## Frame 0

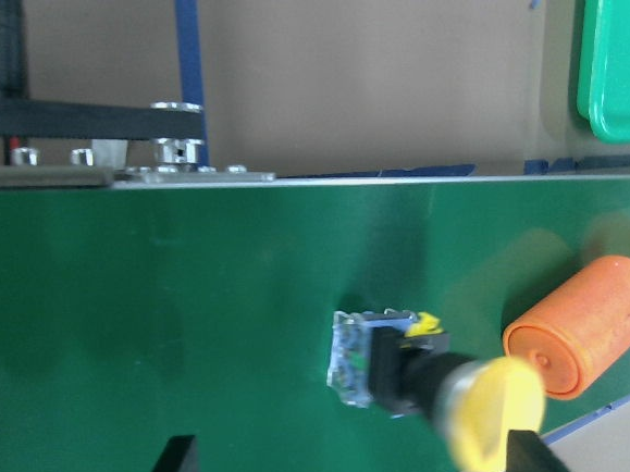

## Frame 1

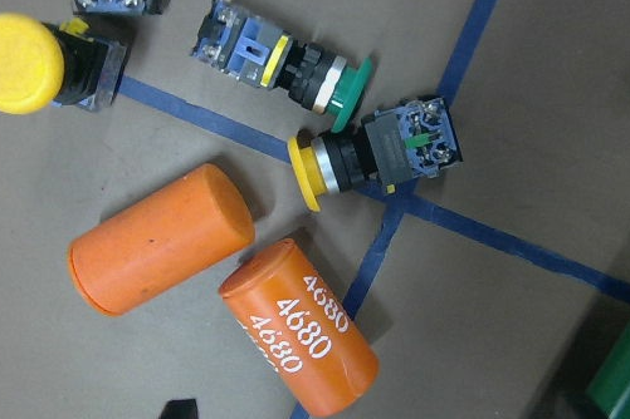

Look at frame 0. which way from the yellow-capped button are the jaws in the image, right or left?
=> left
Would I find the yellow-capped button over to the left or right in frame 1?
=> left
